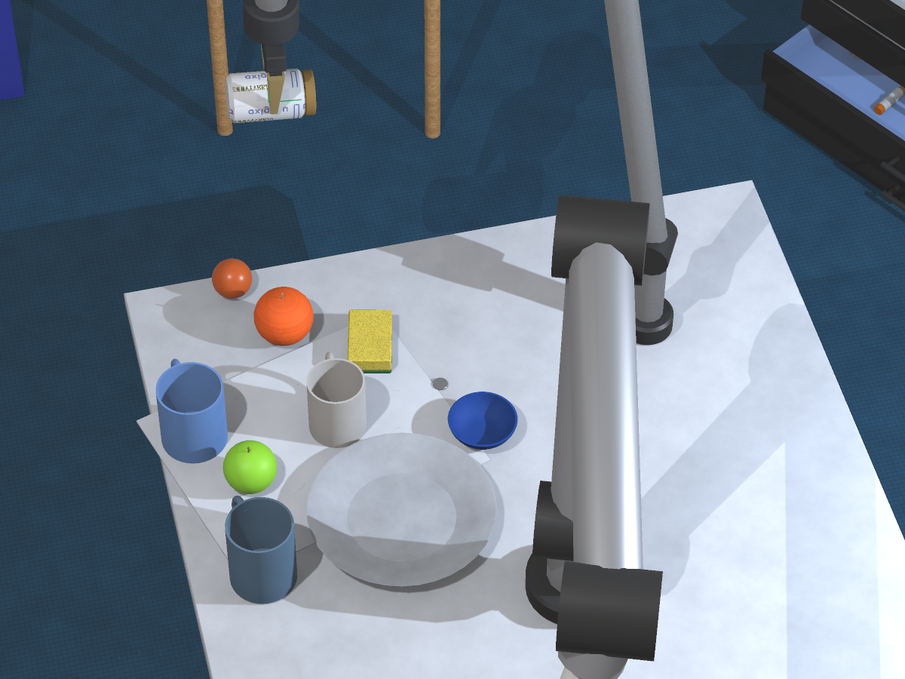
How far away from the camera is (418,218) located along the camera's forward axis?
5193 mm

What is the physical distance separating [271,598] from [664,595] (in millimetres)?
510

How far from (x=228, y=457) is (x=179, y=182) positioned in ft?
4.833

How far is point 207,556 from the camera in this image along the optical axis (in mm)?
3825

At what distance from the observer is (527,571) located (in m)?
3.770

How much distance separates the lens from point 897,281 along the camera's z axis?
5.102 metres

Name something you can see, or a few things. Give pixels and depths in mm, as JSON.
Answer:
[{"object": "mug", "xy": [191, 412], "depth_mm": 3970}]

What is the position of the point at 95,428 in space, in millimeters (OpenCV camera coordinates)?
(-599, 150, 4886)

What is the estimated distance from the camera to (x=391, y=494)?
3.882 meters

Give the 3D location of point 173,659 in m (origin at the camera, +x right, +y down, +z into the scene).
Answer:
(-0.440, 0.505, 4.591)

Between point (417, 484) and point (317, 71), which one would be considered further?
point (317, 71)

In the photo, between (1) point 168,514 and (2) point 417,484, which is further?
(1) point 168,514

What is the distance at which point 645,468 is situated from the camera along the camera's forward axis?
3920 millimetres

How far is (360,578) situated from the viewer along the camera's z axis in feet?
12.371

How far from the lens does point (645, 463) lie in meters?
3.925

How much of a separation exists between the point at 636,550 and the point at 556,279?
100.9 cm

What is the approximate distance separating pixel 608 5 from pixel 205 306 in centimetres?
81.8

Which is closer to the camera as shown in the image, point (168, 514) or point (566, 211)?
point (566, 211)
